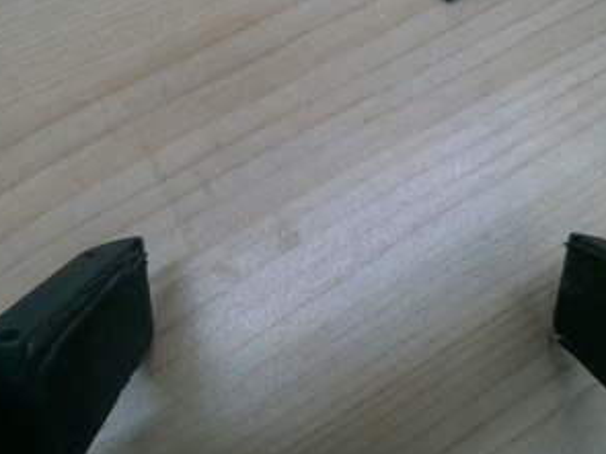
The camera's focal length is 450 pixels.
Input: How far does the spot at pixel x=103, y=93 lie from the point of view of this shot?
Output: About 12.0 cm.
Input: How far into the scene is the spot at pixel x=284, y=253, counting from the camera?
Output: Around 10.6 cm.
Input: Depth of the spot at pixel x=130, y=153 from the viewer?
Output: It's roughly 11.4 cm from the lens.
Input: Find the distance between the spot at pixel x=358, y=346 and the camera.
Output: Estimated at 9.9 cm.
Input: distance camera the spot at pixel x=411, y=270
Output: Close to 10.4 cm.
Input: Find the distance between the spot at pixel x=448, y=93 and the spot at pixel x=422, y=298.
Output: The distance is about 5.6 cm.
